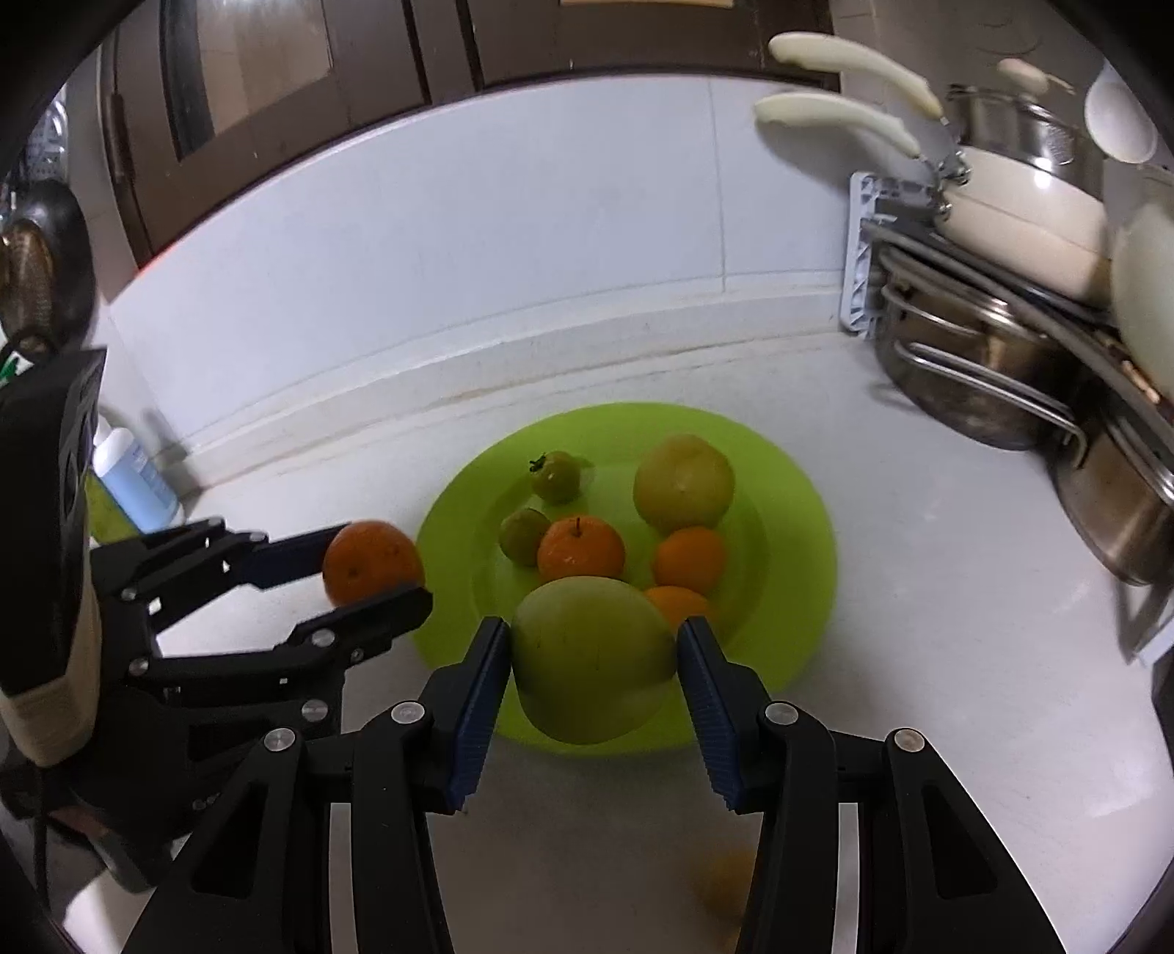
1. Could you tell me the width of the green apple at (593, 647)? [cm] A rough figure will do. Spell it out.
Four centimetres.
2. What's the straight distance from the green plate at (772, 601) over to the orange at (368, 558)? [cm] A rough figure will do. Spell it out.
Seventeen centimetres.
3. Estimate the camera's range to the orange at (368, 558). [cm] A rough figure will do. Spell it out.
Fifteen centimetres.
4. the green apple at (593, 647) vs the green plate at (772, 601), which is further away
The green plate.
